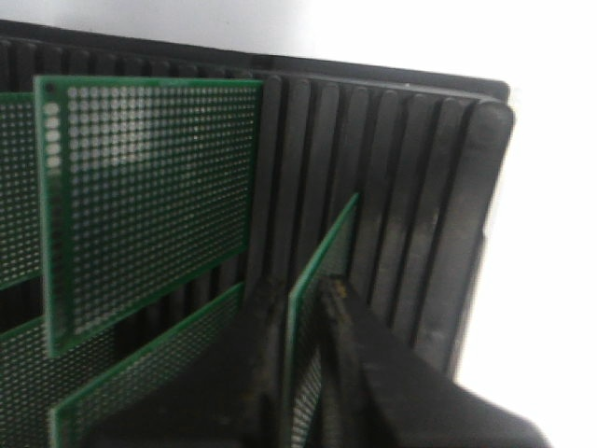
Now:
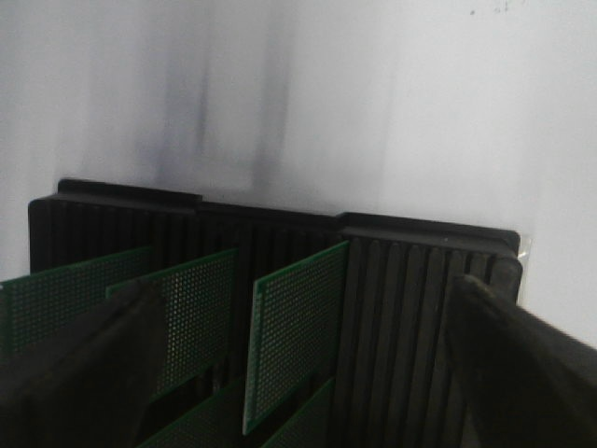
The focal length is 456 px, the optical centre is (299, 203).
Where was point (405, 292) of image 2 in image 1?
[343, 158]
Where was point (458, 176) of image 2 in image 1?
[429, 0]
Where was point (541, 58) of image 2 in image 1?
out of view
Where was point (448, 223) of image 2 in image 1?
[411, 71]
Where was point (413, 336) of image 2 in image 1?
[353, 222]
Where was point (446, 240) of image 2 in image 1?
[406, 85]
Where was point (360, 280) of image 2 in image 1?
[279, 141]
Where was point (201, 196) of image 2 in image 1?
[55, 29]
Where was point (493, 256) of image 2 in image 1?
[474, 102]
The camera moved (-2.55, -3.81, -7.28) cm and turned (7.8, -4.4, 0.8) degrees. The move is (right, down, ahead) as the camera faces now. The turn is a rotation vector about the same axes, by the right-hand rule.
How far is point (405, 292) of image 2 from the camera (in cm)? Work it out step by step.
Same point in image 1: (343, 158)
Lens distortion: small
Corrected for the turn = (343, 158) rotated by (-7.8, 4.4, -0.8) degrees = (378, 219)
Shift in y = 219 - 292 = -73 px
Pixels from centre = 219 - 203 = 16 px
Depth = (focal length * move down - pixels from centre * move ahead) / shift = (456 * (-3.81) - 16 * (-7.28)) / (-73) = (-1737.36 - (-116.48)) / (-73) = -1620.88 / (-73) = 22.2 cm
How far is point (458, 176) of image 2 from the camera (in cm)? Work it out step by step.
Same point in image 1: (429, 0)
Lens distortion: small
Corrected for the turn = (429, 0) rotated by (-7.8, 4.4, -0.8) degrees = (458, 65)
Shift in y = 65 - 176 = -111 px
Pixels from centre = 65 - 203 = -138 px
Depth = (focal length * move down - pixels from centre * move ahead) / shift = (456 * (-3.81) - (-138) * (-7.28)) / (-111) = (-1737.36 - 1004.64) / (-111) = -2742 / (-111) = 24.7 cm
